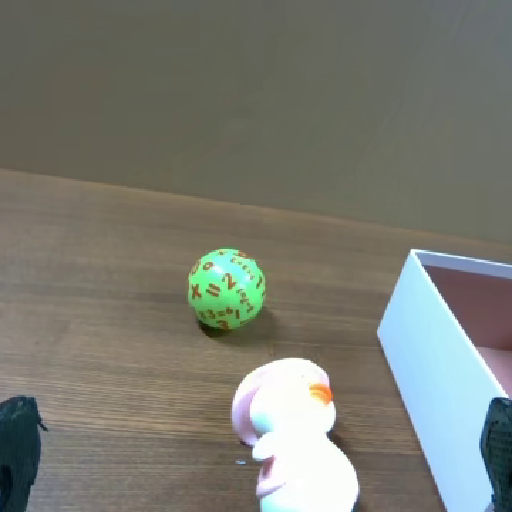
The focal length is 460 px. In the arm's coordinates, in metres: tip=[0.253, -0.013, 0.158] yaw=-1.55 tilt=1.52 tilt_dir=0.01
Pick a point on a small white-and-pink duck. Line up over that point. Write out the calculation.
Small white-and-pink duck: at (292, 435)
Where the gripper would land: below the picture
Offset right in the picture ~ 0.042 m
Offset up in the picture ~ 0.107 m
Picture right, in the arm's axes = (cos(yaw), sin(yaw)) = (cos(-1.55), sin(-1.55)) = (0.021, -1.000)
Picture up, in the arm's axes = (-sin(yaw), cos(yaw)) = (1.000, 0.021)
Move = offset right * picture right + offset up * picture up = 0.042 * (0.021, -1.000) + 0.107 * (1.000, 0.021) = (0.108, -0.040) m
New position = tip + move = (0.253, -0.013) + (0.108, -0.040) = (0.361, -0.053) m
Distance to move = sqrt(0.108**2 + (-0.040)**2) = 0.115 m
Lined up before the move (within 0.02 m)? 0.115 >= 0.02, so no
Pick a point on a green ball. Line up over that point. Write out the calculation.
Green ball: at (228, 289)
Where the gripper would land: below the picture
Offset right in the picture ~ -0.004 m
Offset up in the picture ~ 0.229 m
Picture right, in the arm's axes = (cos(yaw), sin(yaw)) = (cos(-1.55), sin(-1.55)) = (0.021, -1.000)
Picture up, in the arm's axes = (-sin(yaw), cos(yaw)) = (1.000, 0.021)
Move = offset right * picture right + offset up * picture up = -0.004 * (0.021, -1.000) + 0.229 * (1.000, 0.021) = (0.229, 0.009) m
New position = tip + move = (0.253, -0.013) + (0.229, 0.009) = (0.482, -0.004) m
Distance to move = sqrt(0.229**2 + 0.009**2) = 0.229 m
Lined up before the move (within 0.02 m)? 0.229 >= 0.02, so no
